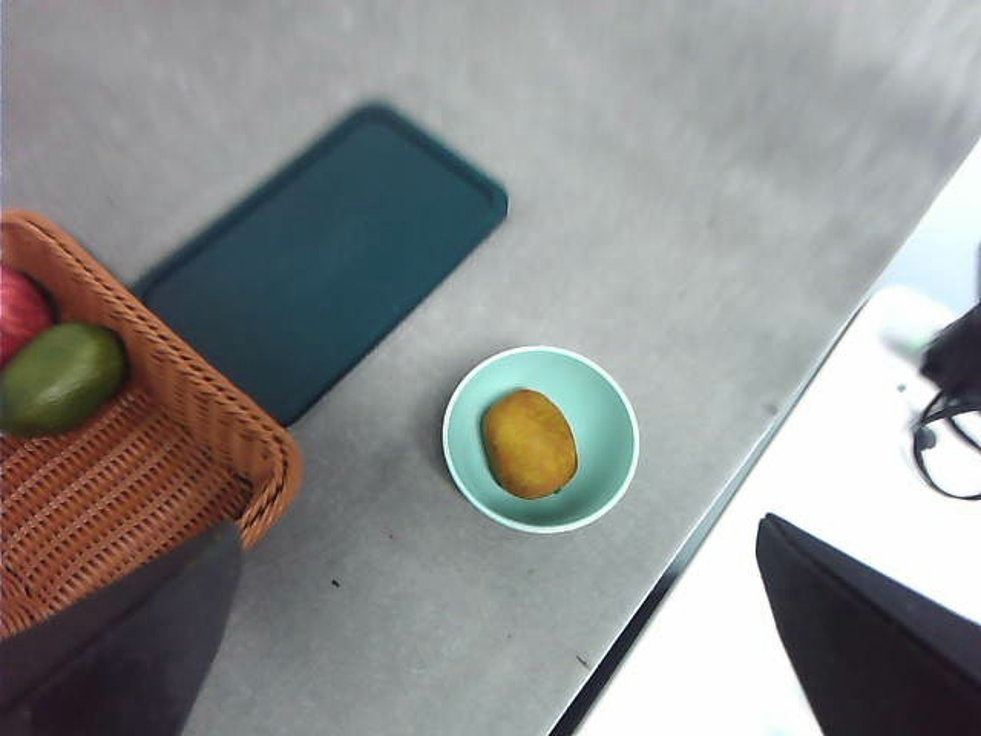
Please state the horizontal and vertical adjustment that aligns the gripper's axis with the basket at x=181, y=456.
In the tool frame, pointing the fingers straight at the basket at x=181, y=456 calls for a shift of 209 mm left and 140 mm down.
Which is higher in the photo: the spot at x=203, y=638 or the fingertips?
The fingertips are higher in the photo.
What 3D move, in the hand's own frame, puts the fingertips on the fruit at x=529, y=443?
Measured from the fingertips in the gripper frame, the fruit at x=529, y=443 lies 16 mm right, 126 mm down and 289 mm forward.
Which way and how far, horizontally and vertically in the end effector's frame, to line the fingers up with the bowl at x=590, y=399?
In the end effector's frame, pointing the fingers straight at the bowl at x=590, y=399 calls for a shift of 58 mm right and 109 mm down.
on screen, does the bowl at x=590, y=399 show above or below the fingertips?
The bowl at x=590, y=399 appears above the fingertips in the photo.
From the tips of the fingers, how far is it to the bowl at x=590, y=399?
The gap between the jaw tips and the bowl at x=590, y=399 is about 344 mm.
